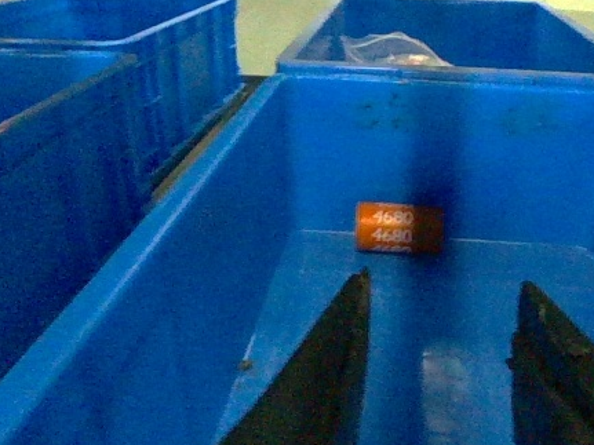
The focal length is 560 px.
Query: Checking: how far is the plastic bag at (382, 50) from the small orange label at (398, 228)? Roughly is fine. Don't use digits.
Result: Thirty-two centimetres
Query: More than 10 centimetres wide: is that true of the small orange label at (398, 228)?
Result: No
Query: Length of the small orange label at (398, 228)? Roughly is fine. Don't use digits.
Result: Eight centimetres
